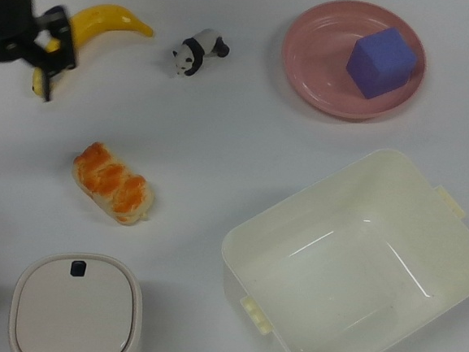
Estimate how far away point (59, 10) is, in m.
0.67
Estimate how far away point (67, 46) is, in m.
0.69
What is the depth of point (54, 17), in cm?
66.4
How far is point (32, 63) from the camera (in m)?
0.68
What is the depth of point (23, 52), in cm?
66.7
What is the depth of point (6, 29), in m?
0.61
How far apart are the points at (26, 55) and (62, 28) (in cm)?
4.3
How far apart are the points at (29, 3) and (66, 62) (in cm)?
9.3
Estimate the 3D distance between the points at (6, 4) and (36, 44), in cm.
10.4
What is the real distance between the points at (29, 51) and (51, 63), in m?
0.04
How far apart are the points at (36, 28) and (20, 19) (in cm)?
4.2
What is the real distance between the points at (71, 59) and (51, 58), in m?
0.02
